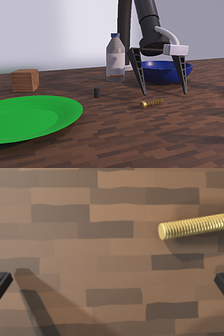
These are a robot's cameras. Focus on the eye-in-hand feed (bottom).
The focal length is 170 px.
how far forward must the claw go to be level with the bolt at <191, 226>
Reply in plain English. Along the tool axis, the bolt at <191, 226> sits beyond the tool tip by 1.8 centimetres.
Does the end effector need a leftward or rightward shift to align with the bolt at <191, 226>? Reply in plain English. Compared with the jaws, the bolt at <191, 226> is off to the right.
